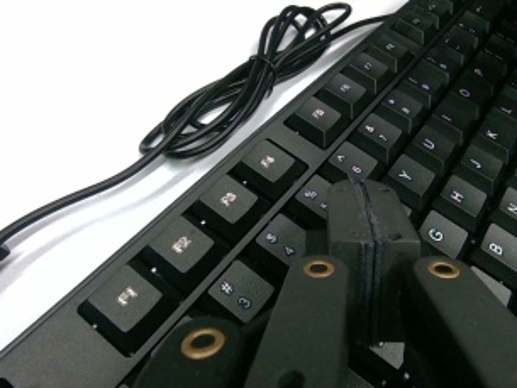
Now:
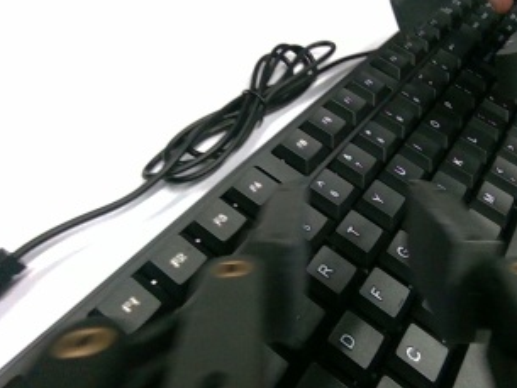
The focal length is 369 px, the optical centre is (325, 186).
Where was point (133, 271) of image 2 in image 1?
[129, 258]
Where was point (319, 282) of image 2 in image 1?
hidden
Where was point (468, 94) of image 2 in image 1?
[500, 60]
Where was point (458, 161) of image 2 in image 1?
[492, 134]
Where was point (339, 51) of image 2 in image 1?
[355, 15]
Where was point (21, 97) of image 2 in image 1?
[3, 63]
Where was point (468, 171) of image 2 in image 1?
[504, 146]
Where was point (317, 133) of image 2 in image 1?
[335, 102]
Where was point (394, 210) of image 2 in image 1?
[423, 188]
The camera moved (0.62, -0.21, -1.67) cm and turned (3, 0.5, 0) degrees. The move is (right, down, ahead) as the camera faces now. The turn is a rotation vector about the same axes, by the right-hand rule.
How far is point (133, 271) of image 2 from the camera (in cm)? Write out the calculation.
Match in image 1: (129, 258)
Lens distortion: small
With the camera's turn undone = (129, 258) rotated by (-3, -0.5, 0) degrees = (123, 279)
Parallax in x = 123 - 133 = -10 px
Pixels from centre = 123 - 325 = -202 px
Depth = (focal length × move right - pixels from centre × move ahead) / parallax = (369 × 0.62 - (-202) × (-1.67)) / (-10) = (228.78 - 337.34) / (-10) = -108.56 / (-10) = 10.9 cm
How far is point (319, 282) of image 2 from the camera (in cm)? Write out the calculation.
Match in image 1: hidden, so can't triangulate
Depth ≈ 12.4 cm
